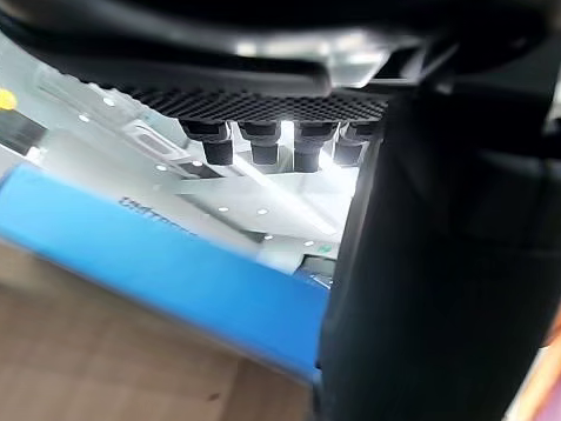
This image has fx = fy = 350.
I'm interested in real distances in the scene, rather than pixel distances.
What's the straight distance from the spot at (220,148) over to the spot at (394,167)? 4.8 in
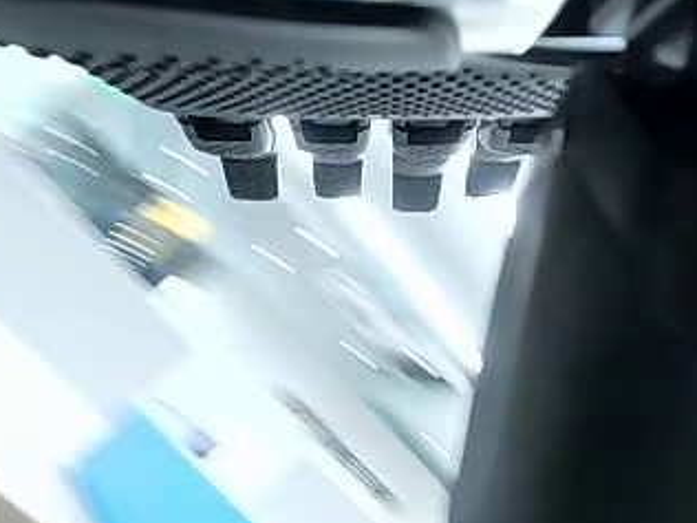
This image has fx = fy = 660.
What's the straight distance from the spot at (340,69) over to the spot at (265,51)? 0.3 in
